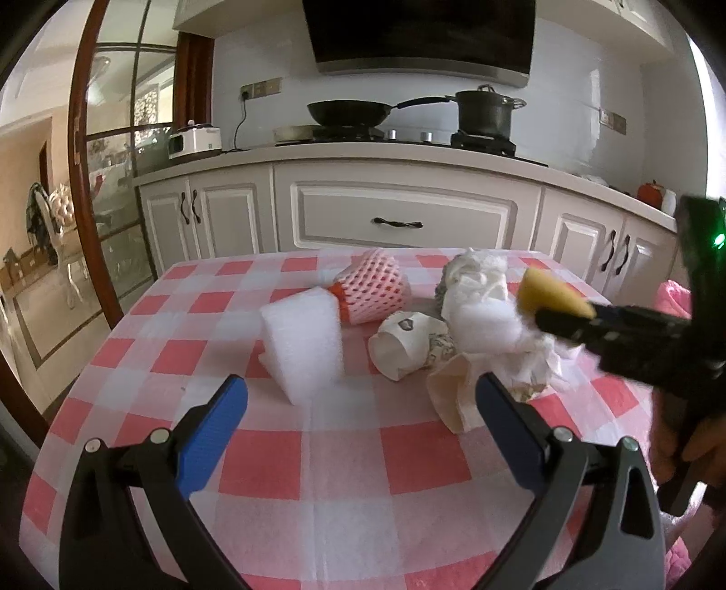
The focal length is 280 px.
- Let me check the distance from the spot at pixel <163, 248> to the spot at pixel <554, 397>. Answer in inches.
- 54.5 in
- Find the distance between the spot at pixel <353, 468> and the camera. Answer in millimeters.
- 163 mm
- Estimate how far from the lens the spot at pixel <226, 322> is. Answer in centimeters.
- 30.4 cm
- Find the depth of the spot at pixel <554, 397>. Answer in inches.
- 8.0 in
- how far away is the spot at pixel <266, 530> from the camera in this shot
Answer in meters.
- 0.118 m
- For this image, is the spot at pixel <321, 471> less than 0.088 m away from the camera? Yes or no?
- no
